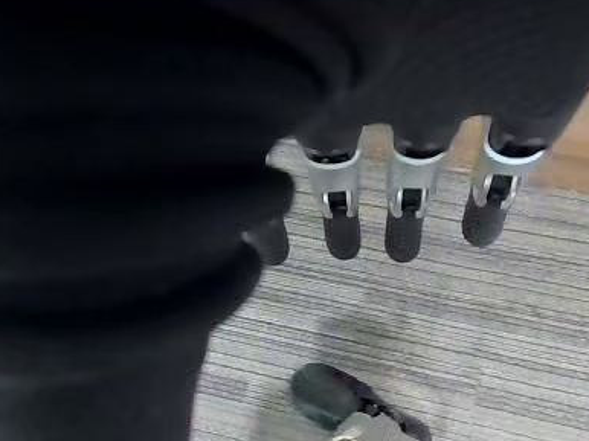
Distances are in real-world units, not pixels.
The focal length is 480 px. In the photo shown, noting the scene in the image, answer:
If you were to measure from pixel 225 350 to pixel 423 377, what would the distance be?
0.270m

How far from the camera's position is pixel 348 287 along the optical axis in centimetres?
65.9

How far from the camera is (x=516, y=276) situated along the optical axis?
2.079 feet

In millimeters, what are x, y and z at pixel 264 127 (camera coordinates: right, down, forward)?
(-4, -12, 68)

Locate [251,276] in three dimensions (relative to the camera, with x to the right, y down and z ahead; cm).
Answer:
(-0.7, 0.9, 7.6)

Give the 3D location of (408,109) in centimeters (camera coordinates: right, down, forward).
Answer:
(2.5, -2.4, 10.9)

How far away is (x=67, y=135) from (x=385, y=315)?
2.034 feet

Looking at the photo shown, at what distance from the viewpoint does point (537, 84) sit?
0.318 ft

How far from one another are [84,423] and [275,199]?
0.040 metres

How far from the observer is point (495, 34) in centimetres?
8.4

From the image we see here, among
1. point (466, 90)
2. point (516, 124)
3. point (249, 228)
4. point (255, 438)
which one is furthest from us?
point (255, 438)

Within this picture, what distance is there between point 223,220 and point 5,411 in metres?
0.033

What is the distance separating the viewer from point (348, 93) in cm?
9.3

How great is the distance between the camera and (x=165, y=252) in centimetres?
5.9

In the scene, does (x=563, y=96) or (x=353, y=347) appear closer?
(x=563, y=96)

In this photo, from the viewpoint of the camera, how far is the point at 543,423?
562mm

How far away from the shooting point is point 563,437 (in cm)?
55.4

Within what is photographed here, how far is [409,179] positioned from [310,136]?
0.201ft

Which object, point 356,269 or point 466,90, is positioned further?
point 356,269

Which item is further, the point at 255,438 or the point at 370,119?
the point at 255,438

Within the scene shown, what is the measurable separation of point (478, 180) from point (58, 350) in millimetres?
147

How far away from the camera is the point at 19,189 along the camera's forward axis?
4.9 centimetres

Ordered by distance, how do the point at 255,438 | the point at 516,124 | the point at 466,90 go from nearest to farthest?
the point at 466,90 → the point at 516,124 → the point at 255,438
